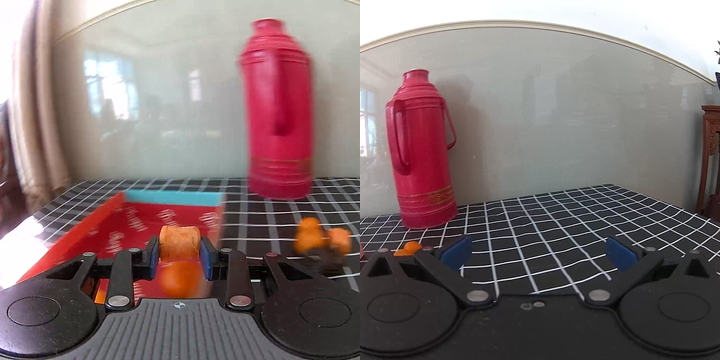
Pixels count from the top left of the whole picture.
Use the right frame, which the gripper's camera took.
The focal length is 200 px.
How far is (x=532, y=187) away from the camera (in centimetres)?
60.8

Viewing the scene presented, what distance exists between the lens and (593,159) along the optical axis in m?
0.654

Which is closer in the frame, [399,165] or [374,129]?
[399,165]

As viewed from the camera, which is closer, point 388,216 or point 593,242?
point 593,242

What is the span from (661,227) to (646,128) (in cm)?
49.7

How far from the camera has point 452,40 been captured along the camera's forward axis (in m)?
0.459

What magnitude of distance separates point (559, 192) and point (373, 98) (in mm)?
641

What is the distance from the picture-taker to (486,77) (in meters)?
0.513

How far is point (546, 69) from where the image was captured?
55.8cm

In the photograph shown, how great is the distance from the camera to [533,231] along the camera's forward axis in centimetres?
37.6

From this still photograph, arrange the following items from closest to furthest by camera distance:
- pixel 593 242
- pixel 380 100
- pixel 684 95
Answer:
pixel 593 242, pixel 380 100, pixel 684 95

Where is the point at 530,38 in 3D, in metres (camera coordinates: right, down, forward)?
(-0.030, -0.435, 0.523)

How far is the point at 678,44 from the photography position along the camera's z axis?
0.720 meters

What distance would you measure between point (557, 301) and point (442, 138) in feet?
1.453

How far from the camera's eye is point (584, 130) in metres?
0.628

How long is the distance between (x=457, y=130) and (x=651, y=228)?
52.0cm

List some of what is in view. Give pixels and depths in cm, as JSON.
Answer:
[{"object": "black checked tablecloth", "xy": [572, 221], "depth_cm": 41.1}, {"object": "orange fruit", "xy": [409, 248], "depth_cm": 26.3}]

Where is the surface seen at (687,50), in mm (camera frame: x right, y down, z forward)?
(806, -722, 743)
